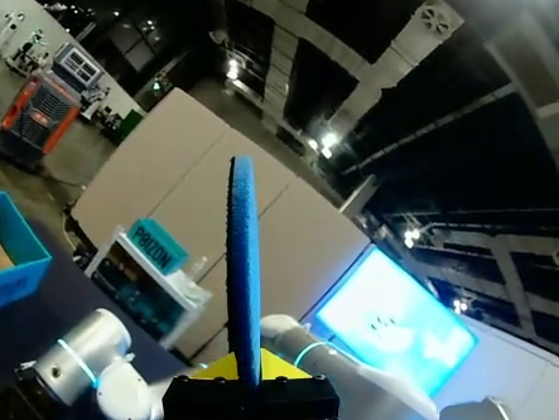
Q1. How far off is point [313, 357] from whoever took this picture? A rough figure will do.
A1. Approx. 0.4 m

Q2. How far off is point [165, 333] from whoever took this picture? A rough figure will do.
A2. Approx. 1.5 m

Q3. How far off is point [148, 77] from whoever took this picture? A rough figure will do.
A3. Approx. 6.6 m

Q4. How far off is point [208, 312] from whoever took this picture? A rough figure will do.
A4. Approx. 1.9 m

